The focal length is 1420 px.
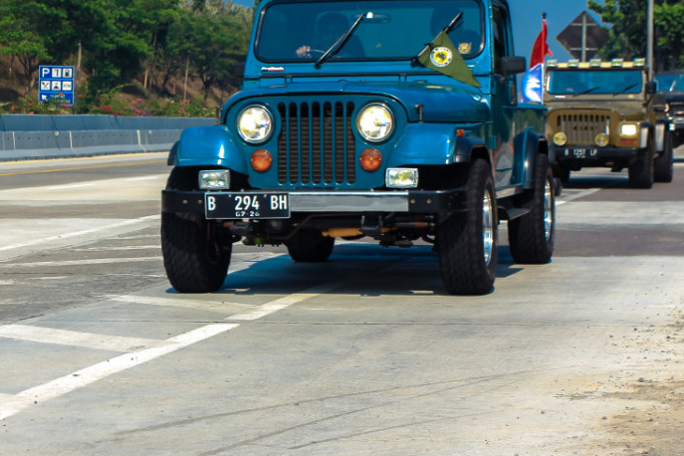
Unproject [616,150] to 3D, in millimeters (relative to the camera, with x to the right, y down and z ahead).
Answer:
(4398, -1242, 22940)

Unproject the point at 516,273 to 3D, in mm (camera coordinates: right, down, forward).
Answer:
(1414, 366, 11645)

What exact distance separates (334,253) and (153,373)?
20.3ft

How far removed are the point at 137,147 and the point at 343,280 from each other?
36.3 m

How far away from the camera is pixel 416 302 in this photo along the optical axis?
9.81m

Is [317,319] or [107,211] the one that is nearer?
[317,319]

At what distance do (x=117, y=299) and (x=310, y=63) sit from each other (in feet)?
7.77

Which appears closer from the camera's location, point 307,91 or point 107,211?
point 307,91

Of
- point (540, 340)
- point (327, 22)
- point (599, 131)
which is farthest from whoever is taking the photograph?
point (599, 131)

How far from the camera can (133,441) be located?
18.5 feet

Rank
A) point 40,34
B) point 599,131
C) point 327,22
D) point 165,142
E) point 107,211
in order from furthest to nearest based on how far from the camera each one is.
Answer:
point 40,34 → point 165,142 → point 599,131 → point 107,211 → point 327,22

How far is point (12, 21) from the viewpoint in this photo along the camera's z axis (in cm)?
6760

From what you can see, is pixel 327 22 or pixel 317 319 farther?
pixel 327 22

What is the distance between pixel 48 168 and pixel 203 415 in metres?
26.6

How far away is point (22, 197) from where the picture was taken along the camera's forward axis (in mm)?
20731

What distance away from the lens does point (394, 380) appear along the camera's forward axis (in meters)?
6.95

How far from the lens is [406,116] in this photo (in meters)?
9.38

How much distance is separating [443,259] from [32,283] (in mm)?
3242

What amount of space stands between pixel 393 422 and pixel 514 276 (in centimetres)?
553

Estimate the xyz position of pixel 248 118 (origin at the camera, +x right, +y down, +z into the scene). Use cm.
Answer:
(-63, -74, 955)

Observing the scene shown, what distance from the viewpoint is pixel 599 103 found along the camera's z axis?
78.3 feet

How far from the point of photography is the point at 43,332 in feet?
27.5

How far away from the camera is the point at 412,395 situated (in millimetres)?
6592
